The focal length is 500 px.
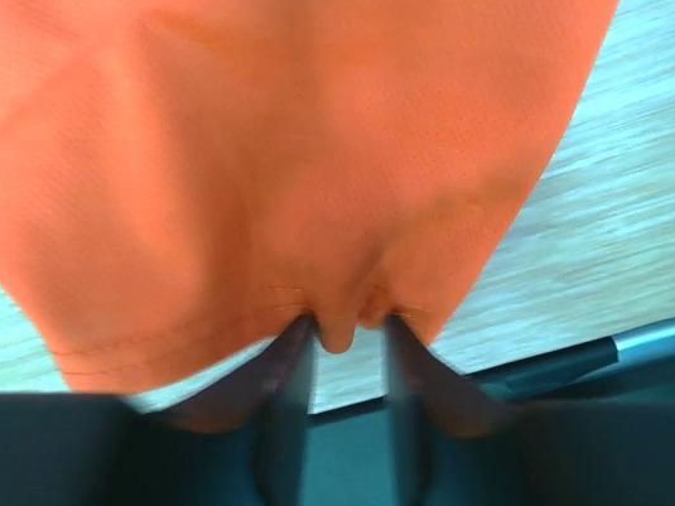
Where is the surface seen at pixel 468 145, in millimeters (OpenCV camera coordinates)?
(33, -27, 122)

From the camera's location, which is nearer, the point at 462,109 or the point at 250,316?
the point at 462,109

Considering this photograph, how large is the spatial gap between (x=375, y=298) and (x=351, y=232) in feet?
0.068

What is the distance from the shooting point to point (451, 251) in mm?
131

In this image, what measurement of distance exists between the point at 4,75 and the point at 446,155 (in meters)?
0.111

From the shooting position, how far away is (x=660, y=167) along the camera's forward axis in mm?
127

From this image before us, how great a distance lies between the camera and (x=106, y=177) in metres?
0.130

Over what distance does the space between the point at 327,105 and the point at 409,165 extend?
0.025 metres

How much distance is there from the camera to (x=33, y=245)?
0.439ft

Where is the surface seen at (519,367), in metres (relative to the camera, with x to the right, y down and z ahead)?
(0.058, 0.037, 0.155)

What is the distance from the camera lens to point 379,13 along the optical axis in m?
0.115

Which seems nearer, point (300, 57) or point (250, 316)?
point (300, 57)

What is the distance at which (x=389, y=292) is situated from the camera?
0.453 ft

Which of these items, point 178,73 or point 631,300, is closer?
point 178,73

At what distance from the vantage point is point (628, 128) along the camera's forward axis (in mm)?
124

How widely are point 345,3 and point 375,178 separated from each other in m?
0.041

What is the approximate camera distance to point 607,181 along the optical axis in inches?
5.10

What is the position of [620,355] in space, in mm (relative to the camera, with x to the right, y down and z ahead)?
(88, 32, 149)

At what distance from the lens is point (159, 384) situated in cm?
14.9

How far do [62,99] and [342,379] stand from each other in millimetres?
111

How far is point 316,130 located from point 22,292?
0.305 ft
